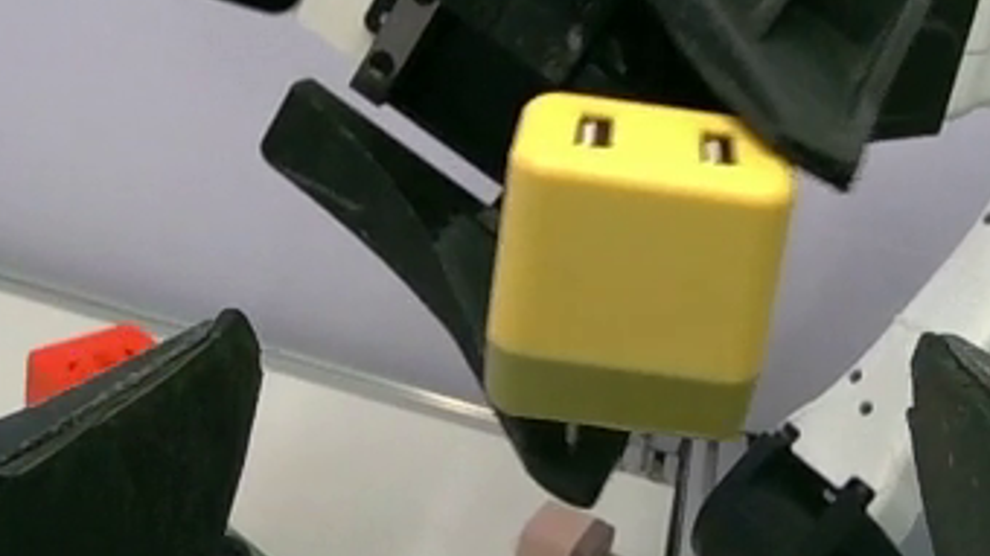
Quick one: is the yellow plug under 0.021 m wide?
A. No B. Yes
-> A
depth of the yellow plug
A. 0.649 m B. 0.318 m C. 0.156 m D. 0.076 m
-> C
